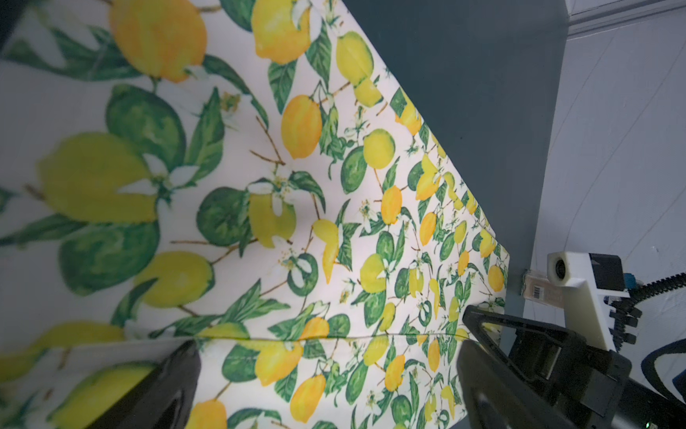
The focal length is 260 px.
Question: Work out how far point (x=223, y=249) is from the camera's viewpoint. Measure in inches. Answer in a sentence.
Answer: Along the camera's viewing axis, point (x=223, y=249) is 4 inches out.

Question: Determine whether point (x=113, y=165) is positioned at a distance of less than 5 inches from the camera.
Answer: yes

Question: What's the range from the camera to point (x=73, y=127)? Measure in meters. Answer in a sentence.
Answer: The distance between the lens and point (x=73, y=127) is 0.07 meters.

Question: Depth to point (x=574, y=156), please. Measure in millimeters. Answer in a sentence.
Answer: The z-distance from the camera to point (x=574, y=156) is 521 millimeters.

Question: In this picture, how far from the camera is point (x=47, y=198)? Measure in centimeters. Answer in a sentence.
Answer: Point (x=47, y=198) appears at a camera distance of 6 centimeters.

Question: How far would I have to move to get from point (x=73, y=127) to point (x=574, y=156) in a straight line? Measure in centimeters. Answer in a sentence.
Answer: Point (x=73, y=127) and point (x=574, y=156) sit about 69 centimeters from each other.

